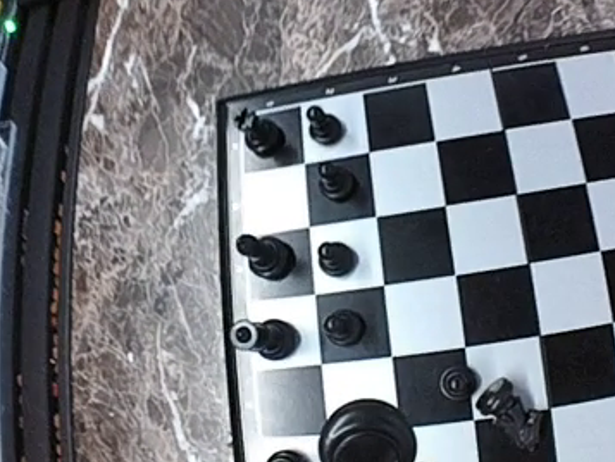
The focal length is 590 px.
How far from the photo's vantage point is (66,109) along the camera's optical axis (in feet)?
1.178

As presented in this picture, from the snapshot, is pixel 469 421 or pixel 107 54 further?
pixel 107 54

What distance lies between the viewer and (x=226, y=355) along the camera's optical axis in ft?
0.895

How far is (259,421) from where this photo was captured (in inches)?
10.23

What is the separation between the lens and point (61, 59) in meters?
0.370

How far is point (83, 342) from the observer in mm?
316

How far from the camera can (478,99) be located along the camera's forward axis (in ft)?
0.868

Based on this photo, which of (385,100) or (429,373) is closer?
(429,373)

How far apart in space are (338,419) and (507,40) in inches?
9.35

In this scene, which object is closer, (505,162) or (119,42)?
(505,162)

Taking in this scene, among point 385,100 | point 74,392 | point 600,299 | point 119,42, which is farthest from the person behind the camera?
point 119,42

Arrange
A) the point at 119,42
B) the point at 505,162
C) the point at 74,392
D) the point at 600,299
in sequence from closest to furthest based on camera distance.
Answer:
the point at 600,299 < the point at 505,162 < the point at 74,392 < the point at 119,42

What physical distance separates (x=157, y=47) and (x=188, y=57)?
2.6cm

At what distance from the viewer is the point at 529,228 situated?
244 millimetres

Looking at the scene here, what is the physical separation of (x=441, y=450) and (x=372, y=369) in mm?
46

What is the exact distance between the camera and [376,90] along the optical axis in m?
0.281

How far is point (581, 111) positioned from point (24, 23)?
38.8 centimetres

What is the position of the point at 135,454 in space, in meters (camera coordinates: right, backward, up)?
(-0.093, -0.292, -0.118)

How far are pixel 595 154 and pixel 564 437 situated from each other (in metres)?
0.126

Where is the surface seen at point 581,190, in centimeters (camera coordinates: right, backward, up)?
(12.0, -24.1, 1.7)

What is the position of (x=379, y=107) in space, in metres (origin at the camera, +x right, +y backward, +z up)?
(0.034, -0.278, 0.059)

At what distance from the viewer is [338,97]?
0.286m

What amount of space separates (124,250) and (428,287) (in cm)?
16.9
